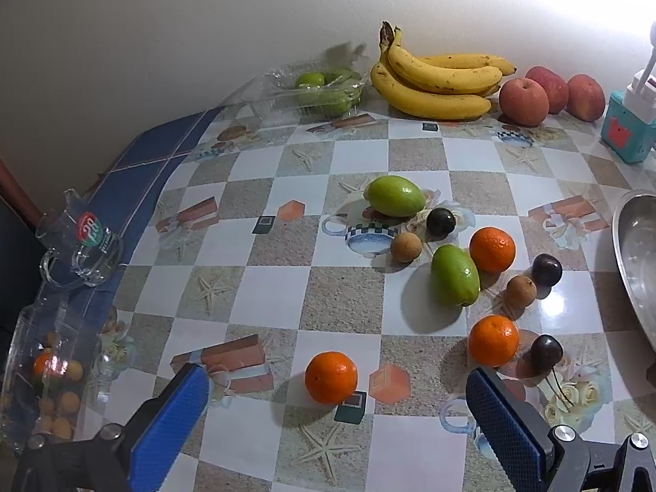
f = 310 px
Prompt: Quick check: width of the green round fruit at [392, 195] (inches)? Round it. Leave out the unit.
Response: 2

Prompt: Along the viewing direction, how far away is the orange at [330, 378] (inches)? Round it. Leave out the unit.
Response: 8

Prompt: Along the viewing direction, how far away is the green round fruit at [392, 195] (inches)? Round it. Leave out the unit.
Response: 11

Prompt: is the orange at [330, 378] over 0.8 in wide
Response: yes

